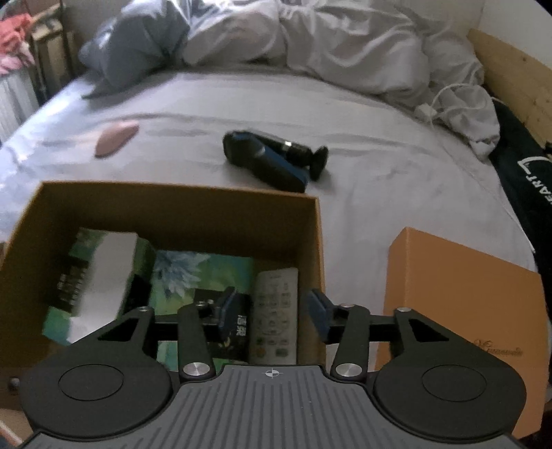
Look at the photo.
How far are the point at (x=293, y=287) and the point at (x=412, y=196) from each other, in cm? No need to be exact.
about 27 cm
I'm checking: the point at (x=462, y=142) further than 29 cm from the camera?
yep
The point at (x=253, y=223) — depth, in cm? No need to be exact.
about 22 cm
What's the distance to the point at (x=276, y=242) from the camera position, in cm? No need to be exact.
about 24 cm
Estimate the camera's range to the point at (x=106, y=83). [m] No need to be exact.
about 0.56 m
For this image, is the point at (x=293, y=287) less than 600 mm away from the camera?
yep
